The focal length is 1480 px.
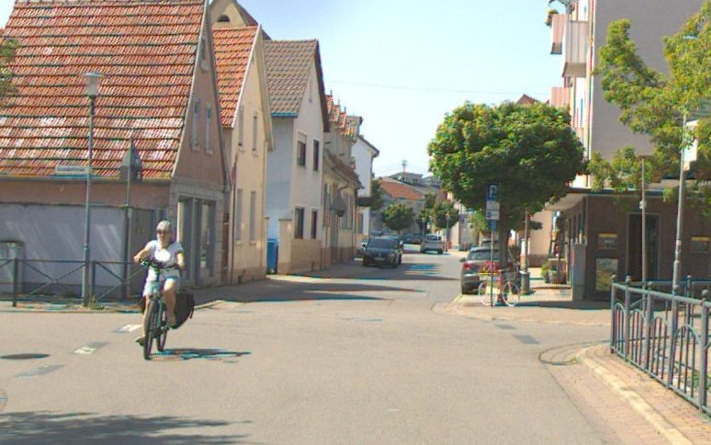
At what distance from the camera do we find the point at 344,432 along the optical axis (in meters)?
11.8

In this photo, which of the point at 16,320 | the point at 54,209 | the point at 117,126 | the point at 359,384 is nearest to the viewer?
the point at 359,384

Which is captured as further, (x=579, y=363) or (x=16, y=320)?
(x=16, y=320)

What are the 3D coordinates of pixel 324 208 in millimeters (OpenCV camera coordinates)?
(-1356, -621, 67099)

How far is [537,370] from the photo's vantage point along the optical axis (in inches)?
710

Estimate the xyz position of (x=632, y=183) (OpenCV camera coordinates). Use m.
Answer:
(6.70, -0.91, 35.51)

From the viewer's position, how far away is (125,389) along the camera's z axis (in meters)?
16.1

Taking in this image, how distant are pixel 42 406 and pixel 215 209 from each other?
29.5 m

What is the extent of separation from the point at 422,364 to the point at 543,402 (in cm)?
468

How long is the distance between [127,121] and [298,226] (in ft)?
64.4

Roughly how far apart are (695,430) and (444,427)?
6.80ft

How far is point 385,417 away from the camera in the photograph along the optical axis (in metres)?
12.8

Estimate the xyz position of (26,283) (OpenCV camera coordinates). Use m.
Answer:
(-7.41, 1.32, 34.75)

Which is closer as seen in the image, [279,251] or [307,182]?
[279,251]

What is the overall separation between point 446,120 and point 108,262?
974cm

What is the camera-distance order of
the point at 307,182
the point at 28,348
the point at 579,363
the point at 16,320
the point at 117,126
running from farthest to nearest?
the point at 307,182 → the point at 117,126 → the point at 16,320 → the point at 28,348 → the point at 579,363

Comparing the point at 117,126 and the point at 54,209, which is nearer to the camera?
the point at 54,209

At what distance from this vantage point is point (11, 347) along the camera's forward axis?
2164 centimetres

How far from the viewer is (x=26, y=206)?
114 feet

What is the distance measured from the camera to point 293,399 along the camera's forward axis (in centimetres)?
1450

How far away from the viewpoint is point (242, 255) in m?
47.6

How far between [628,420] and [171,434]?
3780 millimetres

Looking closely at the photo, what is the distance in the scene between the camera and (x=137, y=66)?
40.7m
